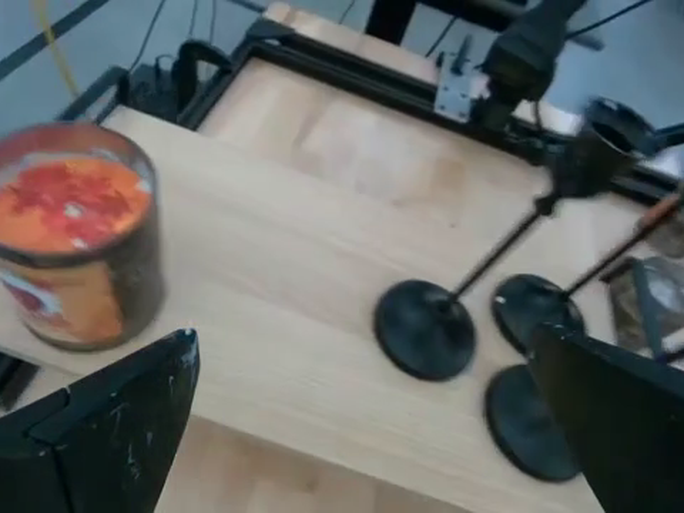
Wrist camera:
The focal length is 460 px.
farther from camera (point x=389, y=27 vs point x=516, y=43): point x=389, y=27
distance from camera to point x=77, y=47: 184 cm
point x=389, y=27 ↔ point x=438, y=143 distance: 41 cm
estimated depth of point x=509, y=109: 68 cm
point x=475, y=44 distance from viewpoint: 85 cm
